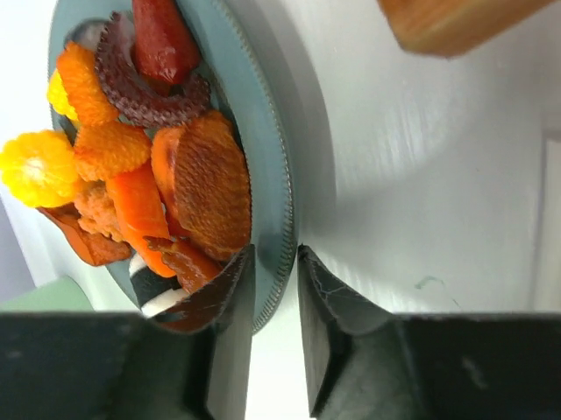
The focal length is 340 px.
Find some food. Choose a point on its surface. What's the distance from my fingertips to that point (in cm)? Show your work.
Where the fingertips would meet: pixel (276, 249), depth ≈ 14.9 cm
Food: pixel (114, 148), depth ≈ 15.3 cm
Ahead = object depth - fingertip depth = 15.3 - 14.9 = 0.4 cm
Right of the fingertips ≈ -7.3 cm
Down from the fingertips ≈ -4.5 cm
Total distance = sqrt(ahead^2 + right^2 + down^2) = sqrt(0.4^2 + (-7.3)^2 + (-4.5)^2) = 8.6 cm
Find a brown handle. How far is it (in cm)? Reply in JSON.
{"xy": [444, 28], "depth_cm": 8.7}
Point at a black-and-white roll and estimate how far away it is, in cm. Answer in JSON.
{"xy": [156, 292], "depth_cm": 18.7}
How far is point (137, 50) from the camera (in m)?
0.13
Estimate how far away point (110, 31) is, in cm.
13.7
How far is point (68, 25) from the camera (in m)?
0.19
